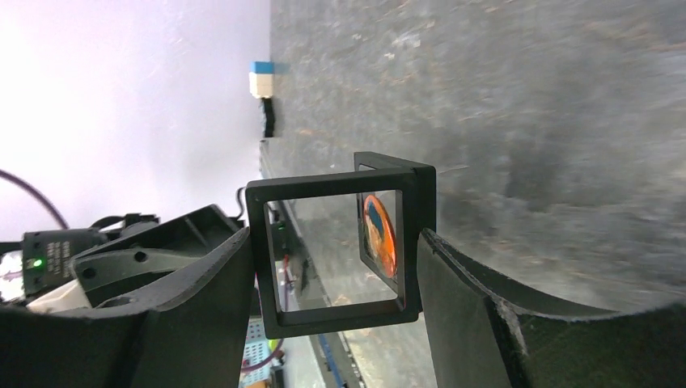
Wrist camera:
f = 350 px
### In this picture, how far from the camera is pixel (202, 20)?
Maybe 25.5 inches.

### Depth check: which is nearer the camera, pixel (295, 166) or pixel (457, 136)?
Pixel (457, 136).

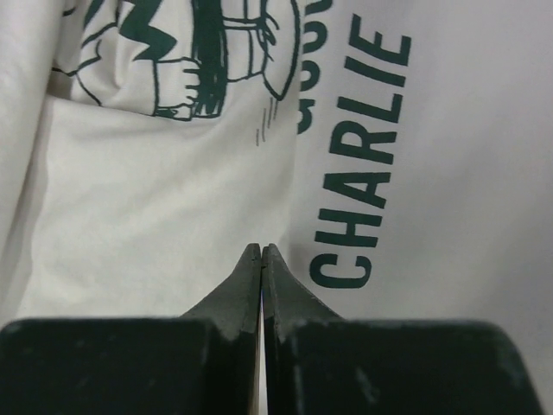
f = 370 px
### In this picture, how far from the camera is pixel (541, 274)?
Maybe 6.0 inches.

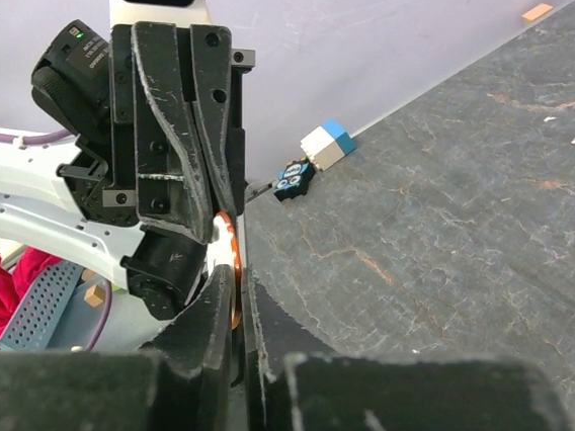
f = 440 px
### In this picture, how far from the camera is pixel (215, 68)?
Maybe 8.5 inches.

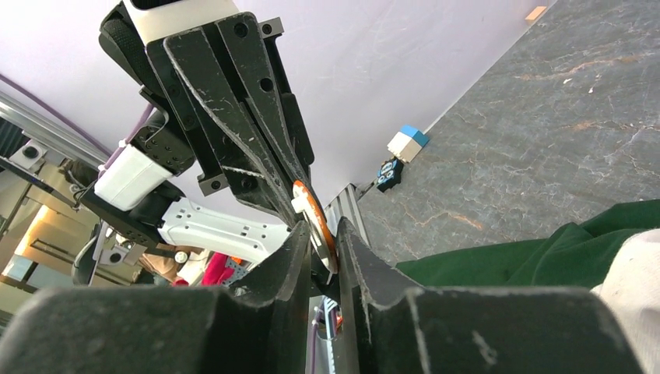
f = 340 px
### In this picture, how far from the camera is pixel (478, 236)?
Maybe 16.8 inches.

